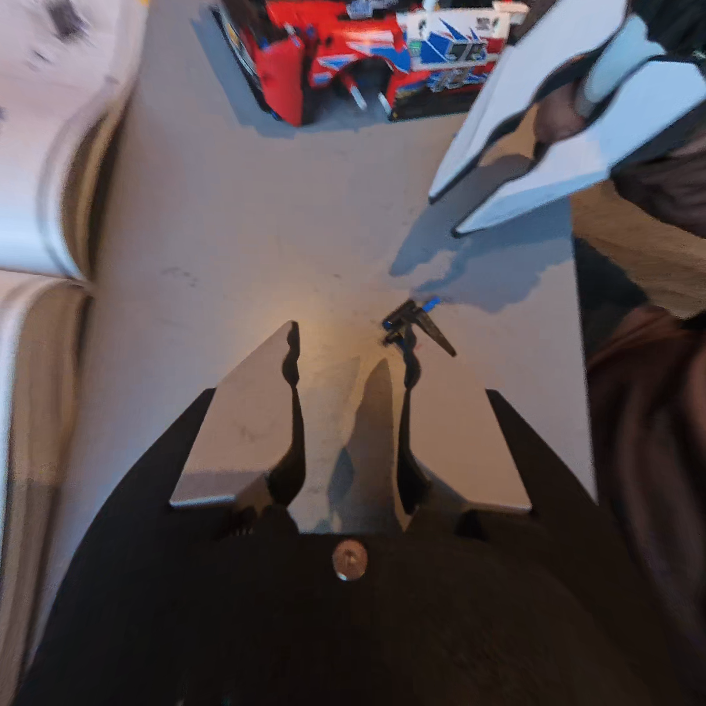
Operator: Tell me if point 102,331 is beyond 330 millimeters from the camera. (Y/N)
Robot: N.
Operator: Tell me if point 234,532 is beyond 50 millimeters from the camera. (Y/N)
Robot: Y.
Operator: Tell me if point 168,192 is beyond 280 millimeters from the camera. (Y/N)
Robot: N.
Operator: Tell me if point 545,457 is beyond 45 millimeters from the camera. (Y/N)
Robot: Y.
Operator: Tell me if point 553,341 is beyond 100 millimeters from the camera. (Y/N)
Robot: Y.
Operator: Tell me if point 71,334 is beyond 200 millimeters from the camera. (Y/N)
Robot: N.
